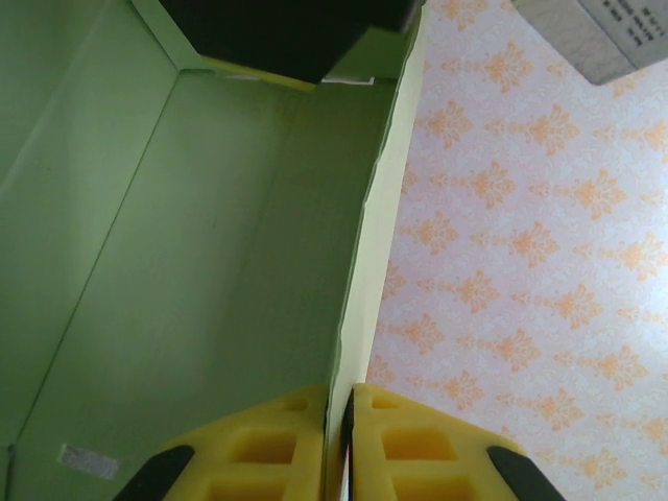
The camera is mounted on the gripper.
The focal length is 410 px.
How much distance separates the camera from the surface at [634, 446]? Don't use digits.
fifty-two centimetres
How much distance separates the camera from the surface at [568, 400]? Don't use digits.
fifty-four centimetres
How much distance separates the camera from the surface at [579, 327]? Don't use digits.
fifty-two centimetres
